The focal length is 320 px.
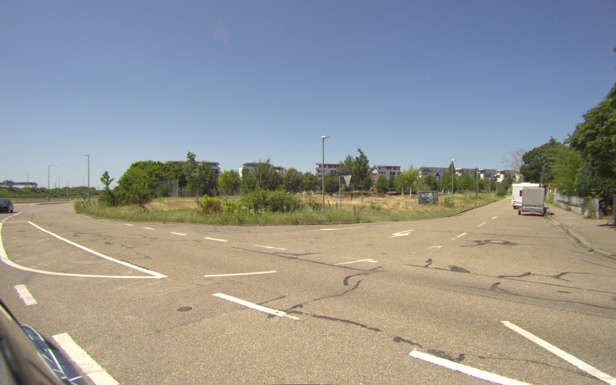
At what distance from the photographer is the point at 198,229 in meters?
17.3

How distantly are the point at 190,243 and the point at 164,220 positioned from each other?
33.7 ft

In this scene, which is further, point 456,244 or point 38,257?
point 456,244

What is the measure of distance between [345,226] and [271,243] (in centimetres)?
839

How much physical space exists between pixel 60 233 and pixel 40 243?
3673 millimetres

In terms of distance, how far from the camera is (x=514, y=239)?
1198cm

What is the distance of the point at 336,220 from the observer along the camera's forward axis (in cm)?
1914

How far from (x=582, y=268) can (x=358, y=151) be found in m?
33.3

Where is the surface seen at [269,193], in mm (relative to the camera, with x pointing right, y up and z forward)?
(-2205, -153, 20851)

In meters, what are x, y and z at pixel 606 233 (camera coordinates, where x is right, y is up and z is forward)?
(11.28, -1.52, 11.89)

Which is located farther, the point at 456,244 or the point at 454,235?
the point at 454,235

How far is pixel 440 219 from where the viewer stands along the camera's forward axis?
2311cm

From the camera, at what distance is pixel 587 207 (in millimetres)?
20931

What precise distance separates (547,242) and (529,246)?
1350mm

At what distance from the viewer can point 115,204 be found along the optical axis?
33.8m

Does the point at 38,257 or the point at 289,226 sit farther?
the point at 289,226

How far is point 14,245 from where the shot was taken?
11.0 meters

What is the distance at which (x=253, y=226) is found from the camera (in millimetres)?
18513

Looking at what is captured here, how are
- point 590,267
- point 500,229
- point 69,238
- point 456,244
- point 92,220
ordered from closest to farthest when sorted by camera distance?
point 590,267
point 456,244
point 69,238
point 500,229
point 92,220

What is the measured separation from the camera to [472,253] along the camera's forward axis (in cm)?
881

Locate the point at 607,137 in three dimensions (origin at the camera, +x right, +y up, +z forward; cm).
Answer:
(1079, 186, 1135)

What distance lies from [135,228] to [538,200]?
26862mm

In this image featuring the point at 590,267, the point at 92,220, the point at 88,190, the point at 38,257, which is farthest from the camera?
the point at 88,190
